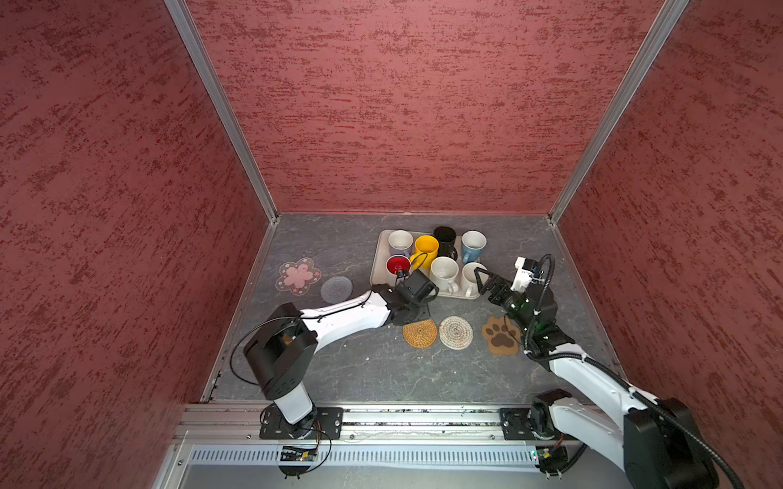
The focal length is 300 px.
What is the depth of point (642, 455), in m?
0.417
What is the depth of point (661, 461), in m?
0.403
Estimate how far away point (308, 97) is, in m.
0.890
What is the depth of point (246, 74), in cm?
84.9
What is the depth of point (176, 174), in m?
0.750
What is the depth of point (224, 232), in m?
0.950
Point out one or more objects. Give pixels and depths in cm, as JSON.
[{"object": "brown paw coaster", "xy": [501, 336], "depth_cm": 90.5}, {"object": "white mug purple band", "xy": [400, 242], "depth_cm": 109.6}, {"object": "aluminium mounting rail", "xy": [199, 424], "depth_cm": 77.8}, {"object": "pink flower coaster", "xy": [296, 278], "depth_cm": 104.9}, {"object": "black mug", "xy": [445, 235], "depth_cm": 103.8}]
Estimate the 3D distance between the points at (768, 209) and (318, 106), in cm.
106.2
